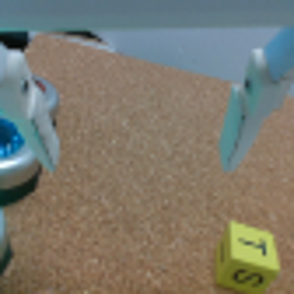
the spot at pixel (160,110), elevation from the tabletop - 0 cm.
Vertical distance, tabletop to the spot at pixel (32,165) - 3 cm.
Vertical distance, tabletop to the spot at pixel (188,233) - 0 cm.
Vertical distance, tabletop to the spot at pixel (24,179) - 2 cm.
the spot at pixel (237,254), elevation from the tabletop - 3 cm.
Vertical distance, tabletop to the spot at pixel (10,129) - 4 cm.
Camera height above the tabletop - 23 cm.
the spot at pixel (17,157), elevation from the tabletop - 4 cm.
